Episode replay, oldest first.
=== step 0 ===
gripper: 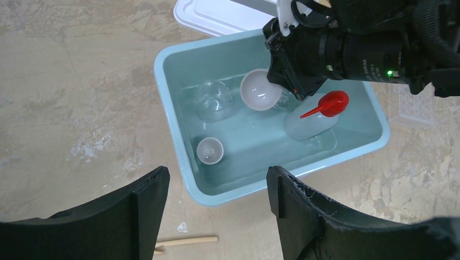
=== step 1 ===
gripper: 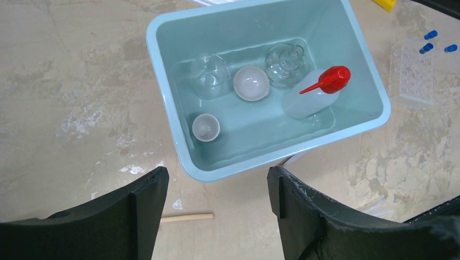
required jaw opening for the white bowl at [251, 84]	66 millimetres
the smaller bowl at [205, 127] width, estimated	44 millimetres
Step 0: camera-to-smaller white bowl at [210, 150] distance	392 millimetres
